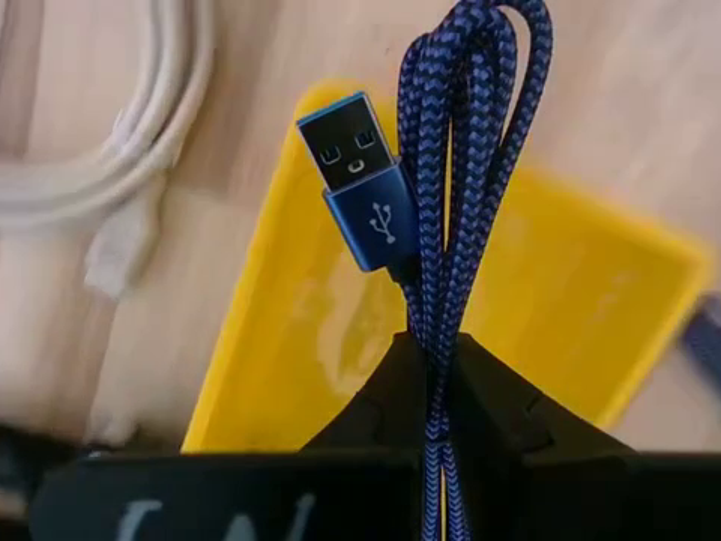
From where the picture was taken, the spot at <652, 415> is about 22 cm away.
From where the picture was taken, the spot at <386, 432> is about 6 cm away.
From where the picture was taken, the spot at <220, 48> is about 17 cm away.
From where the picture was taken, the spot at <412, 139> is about 9 cm away.
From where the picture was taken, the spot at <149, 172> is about 17 cm away.
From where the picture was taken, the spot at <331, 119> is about 9 cm away.
